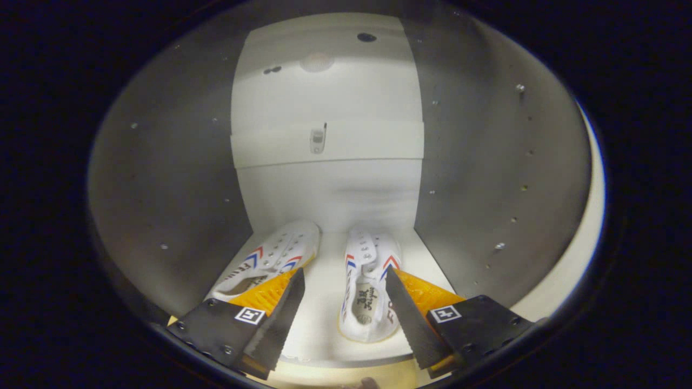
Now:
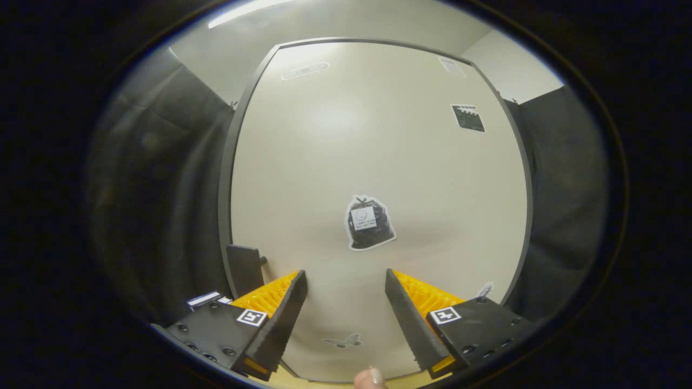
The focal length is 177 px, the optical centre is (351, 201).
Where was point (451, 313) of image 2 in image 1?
on the gripper
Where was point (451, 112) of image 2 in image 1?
out of view
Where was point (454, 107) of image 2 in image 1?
out of view
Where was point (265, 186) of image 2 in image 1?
out of view
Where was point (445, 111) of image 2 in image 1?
out of view
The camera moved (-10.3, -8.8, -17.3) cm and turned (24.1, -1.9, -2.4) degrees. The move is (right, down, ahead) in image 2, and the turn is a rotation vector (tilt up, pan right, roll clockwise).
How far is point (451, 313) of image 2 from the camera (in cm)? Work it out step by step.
Same point in image 1: it moves with the camera, so can't triangulate
Estimated depth ≈ 6.1 cm
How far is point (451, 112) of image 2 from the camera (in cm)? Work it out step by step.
Same point in image 1: out of view, so can't triangulate
Estimated depth ≈ 15.1 cm
